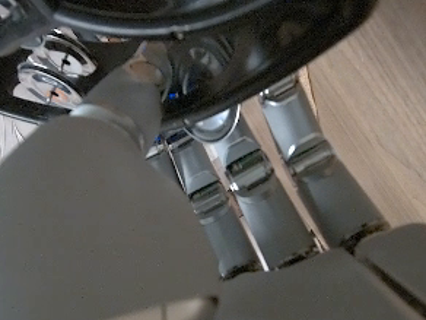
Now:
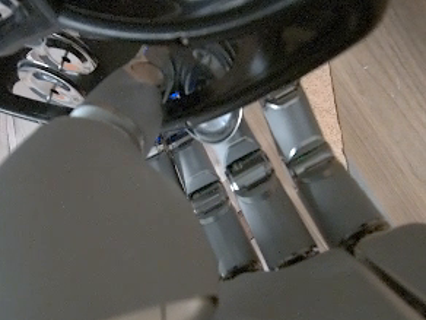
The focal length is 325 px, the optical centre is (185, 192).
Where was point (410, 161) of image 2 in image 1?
[376, 132]
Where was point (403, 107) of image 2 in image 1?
[367, 79]
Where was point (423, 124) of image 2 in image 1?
[385, 95]
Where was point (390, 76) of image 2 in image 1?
[354, 49]
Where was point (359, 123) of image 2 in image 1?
[331, 97]
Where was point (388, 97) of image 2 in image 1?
[354, 69]
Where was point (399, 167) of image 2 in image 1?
[367, 139]
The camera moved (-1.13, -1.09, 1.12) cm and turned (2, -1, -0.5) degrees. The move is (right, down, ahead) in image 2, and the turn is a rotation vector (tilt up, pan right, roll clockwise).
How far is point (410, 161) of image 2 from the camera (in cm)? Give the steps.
In image 1: (376, 132)
Lens distortion: small, but non-square pixels can throw off triangulation
Estimated depth ≈ 21.7 cm
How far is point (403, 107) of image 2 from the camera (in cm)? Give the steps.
In image 1: (367, 79)
Lens distortion: small, but non-square pixels can throw off triangulation
Estimated depth ≈ 19.3 cm
